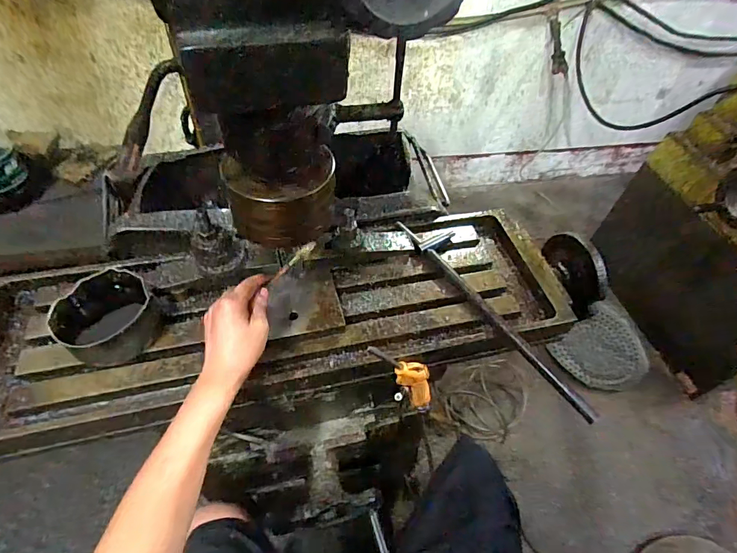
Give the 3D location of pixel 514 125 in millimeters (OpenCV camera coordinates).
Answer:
(678, -700, 1944)

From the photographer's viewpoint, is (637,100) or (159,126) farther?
(637,100)

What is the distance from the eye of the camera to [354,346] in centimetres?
56.1

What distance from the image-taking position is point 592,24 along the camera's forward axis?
5.390 ft

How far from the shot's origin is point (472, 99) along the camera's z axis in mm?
1778

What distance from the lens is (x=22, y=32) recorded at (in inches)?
49.95

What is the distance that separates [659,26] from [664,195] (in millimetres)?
695

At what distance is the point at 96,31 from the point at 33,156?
44.3cm

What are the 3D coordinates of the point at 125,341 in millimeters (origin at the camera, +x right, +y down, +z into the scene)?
(-297, 79, 512)

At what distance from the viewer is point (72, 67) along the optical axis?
4.482ft

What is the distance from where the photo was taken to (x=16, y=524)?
1.13 meters

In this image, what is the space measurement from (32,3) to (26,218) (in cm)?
62.9

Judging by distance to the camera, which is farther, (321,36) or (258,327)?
(258,327)

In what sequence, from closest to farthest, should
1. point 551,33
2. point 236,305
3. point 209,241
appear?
point 236,305
point 209,241
point 551,33

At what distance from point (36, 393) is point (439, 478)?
0.54m

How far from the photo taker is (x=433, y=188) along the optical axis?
75.8cm

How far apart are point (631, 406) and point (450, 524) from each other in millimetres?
1257

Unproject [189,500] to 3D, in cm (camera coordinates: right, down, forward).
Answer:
(-15.2, 19.1, 35.6)

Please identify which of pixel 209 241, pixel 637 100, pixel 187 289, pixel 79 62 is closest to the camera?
pixel 209 241

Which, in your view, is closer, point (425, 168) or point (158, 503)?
point (158, 503)

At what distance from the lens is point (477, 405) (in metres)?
1.42

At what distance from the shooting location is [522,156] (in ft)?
6.92

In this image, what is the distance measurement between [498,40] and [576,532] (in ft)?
5.84
